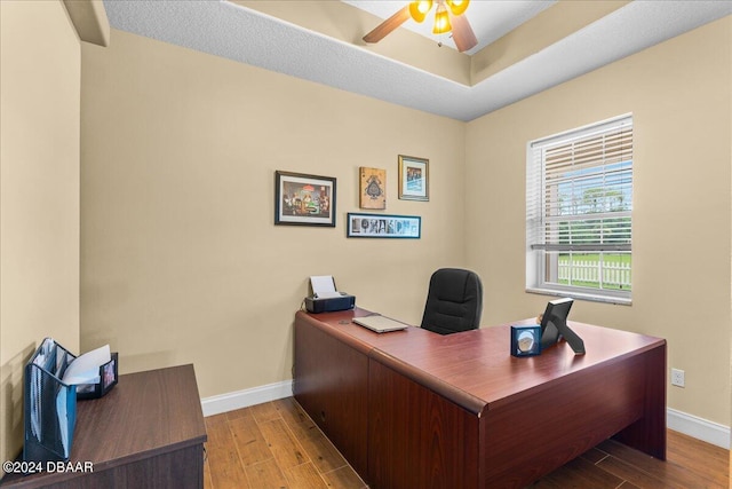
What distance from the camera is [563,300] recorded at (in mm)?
1729

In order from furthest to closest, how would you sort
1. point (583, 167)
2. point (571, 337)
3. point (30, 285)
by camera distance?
point (583, 167)
point (571, 337)
point (30, 285)

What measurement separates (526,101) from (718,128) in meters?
1.43

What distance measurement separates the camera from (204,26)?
2123 mm

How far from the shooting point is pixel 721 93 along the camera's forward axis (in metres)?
2.05

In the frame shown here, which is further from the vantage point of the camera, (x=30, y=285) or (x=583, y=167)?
(x=583, y=167)

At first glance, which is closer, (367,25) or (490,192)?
(367,25)

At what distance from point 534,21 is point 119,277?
3358 mm

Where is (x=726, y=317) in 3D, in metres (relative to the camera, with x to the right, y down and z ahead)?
(2.18, 0.44, 2.04)

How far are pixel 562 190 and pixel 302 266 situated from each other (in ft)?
7.84

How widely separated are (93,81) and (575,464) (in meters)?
3.63

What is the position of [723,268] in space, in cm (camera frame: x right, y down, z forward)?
(216, 15, 204)

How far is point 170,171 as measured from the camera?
2307 millimetres

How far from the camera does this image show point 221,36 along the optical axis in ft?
7.27

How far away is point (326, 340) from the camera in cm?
214

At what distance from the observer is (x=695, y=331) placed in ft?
7.07

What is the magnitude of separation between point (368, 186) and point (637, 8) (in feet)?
6.86

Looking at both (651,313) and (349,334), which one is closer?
(349,334)

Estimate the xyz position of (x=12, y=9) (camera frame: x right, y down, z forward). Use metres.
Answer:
(-1.12, -0.74, 1.07)

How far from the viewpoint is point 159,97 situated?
2.28 m

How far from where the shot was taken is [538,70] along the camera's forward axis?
105 inches

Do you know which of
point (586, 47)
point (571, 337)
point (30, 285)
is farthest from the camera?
point (586, 47)

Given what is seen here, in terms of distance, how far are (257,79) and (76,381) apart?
227 centimetres
